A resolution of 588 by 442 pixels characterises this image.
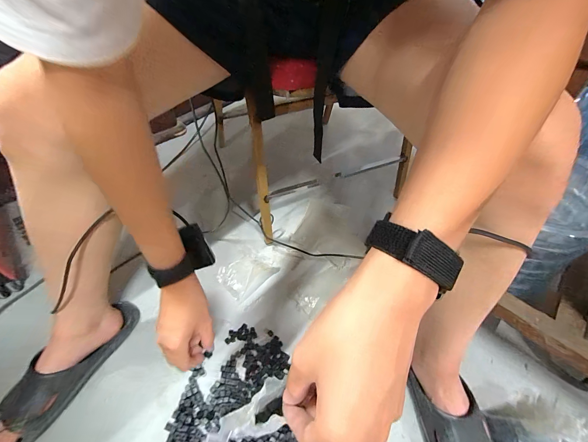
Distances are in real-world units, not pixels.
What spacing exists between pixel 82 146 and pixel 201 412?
0.47m

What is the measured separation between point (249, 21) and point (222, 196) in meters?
0.55

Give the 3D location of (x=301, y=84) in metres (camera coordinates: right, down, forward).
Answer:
(0.013, -0.229, 0.458)

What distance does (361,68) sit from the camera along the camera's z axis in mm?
370

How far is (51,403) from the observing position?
1.534 ft

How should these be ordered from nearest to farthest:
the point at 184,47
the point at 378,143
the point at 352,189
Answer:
the point at 184,47
the point at 352,189
the point at 378,143

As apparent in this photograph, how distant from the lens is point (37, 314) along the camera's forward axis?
1.968 ft

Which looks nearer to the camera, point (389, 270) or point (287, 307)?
point (389, 270)

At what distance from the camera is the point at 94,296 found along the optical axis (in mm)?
480

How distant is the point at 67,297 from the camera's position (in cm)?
44.2

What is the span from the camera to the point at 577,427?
449mm

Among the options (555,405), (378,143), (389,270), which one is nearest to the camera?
(389,270)

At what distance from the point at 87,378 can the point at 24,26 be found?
574 mm

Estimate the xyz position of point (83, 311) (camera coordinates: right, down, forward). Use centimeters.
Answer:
(-36.4, 15.7, 47.3)

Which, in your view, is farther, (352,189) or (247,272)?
(352,189)

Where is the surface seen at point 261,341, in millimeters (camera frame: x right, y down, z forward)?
(-66, 251, 567)

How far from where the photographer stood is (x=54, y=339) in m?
0.48

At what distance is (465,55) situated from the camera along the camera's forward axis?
0.19 m

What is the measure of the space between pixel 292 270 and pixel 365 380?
0.52 m

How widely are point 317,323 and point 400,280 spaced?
64 mm

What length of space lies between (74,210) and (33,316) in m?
0.41

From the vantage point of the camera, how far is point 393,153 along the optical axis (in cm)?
101.6

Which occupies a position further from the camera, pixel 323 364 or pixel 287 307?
pixel 287 307
